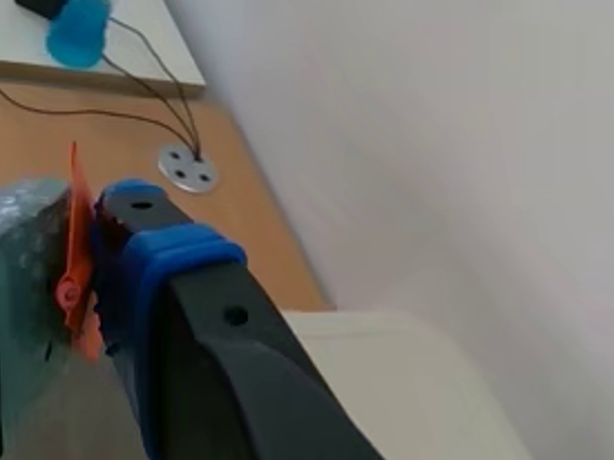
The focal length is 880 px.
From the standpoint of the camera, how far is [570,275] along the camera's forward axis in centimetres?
72.4

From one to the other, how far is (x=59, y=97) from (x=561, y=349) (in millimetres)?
566

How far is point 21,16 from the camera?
984 millimetres

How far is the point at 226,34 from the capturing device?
1.092 m

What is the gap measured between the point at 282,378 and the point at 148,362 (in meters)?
0.029

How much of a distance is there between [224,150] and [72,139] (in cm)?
19.3

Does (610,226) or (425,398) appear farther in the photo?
(610,226)

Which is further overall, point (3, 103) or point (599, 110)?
point (3, 103)

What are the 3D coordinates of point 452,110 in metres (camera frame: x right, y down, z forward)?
(0.128, -0.109, 0.816)

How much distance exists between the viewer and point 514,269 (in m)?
0.765

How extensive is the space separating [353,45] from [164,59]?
0.896 feet

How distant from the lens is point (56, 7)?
99.1cm

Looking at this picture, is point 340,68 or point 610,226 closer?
point 610,226

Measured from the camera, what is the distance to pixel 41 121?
893 mm

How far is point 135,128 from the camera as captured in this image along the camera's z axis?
96.2 centimetres

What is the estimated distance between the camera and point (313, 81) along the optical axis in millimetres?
962

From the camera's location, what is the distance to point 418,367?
58.5 centimetres

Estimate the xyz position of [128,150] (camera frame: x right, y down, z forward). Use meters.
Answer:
(-0.194, -0.086, 0.932)

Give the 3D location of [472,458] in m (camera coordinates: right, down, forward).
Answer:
(0.097, 0.137, 0.552)

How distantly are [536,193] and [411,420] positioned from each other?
10.85 inches

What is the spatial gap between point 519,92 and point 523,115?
20mm

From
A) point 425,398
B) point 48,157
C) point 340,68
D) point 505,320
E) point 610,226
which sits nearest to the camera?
point 425,398

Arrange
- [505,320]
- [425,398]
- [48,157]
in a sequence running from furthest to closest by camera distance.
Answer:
[48,157], [505,320], [425,398]
